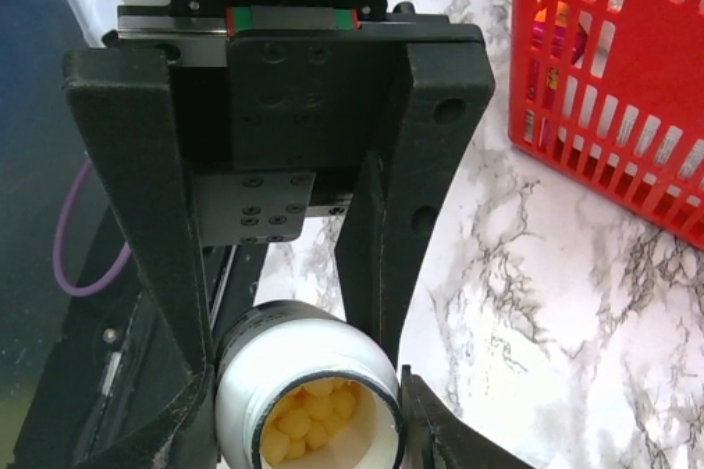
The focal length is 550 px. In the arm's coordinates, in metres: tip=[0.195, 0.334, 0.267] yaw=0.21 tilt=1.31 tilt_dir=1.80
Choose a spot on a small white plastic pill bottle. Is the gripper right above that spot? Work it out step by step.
Small white plastic pill bottle: pixel (287, 348)
Spot straight below the gripper: (314, 389)
Offset right in the image ~ -0.003 m
Offset up in the image ~ 0.004 m
Image right, in the arm's axes = (cos(yaw), sin(yaw)) = (cos(0.21), sin(0.21)) = (0.978, 0.208)
Image up, in the arm's axes = (-sin(yaw), cos(yaw)) = (-0.208, 0.978)
Move = offset right * image right + offset up * image up = -0.003 * (0.978, 0.208) + 0.004 * (-0.208, 0.978) = (-0.004, 0.003) m
Target = tip + move = (0.195, 0.334) + (-0.004, 0.003) = (0.191, 0.337) m
Length of the move = sqrt((-0.004)**2 + 0.003**2) = 0.005 m
Lined up (within 0.02 m)? 0.005 < 0.02, so yes
